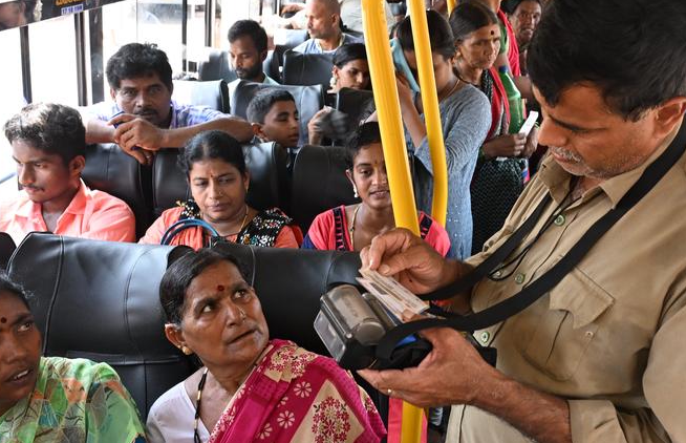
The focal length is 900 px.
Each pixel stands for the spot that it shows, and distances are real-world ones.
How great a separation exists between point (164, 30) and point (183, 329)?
522 cm

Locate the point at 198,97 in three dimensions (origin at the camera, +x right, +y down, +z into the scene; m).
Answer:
(-0.92, -0.81, 5.98)

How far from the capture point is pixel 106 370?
236 centimetres

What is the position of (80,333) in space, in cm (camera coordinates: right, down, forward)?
(-81, 35, 289)

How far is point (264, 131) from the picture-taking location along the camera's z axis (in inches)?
195

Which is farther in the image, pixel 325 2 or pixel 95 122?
pixel 325 2

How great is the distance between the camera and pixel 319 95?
569 centimetres

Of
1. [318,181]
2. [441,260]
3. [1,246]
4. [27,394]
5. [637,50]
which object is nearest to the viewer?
[637,50]

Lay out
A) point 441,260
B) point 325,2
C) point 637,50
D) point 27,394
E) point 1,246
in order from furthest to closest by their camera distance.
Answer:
point 325,2
point 1,246
point 27,394
point 441,260
point 637,50

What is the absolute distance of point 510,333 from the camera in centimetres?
157

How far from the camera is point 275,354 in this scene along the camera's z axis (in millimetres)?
2325

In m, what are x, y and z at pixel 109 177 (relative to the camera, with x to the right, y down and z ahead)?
(-1.07, -0.20, 4.33)

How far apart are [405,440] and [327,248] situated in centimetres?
152

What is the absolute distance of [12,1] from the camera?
154 inches

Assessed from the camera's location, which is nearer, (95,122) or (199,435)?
(199,435)

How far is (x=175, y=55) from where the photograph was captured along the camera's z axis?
24.6 feet

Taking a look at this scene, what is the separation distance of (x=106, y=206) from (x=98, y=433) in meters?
1.73

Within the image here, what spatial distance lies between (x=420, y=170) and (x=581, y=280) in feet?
7.23

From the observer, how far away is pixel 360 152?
3346mm

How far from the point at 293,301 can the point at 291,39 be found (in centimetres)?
614

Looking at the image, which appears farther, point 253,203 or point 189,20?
point 189,20

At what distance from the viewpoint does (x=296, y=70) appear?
6.68 metres

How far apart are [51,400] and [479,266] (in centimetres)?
122
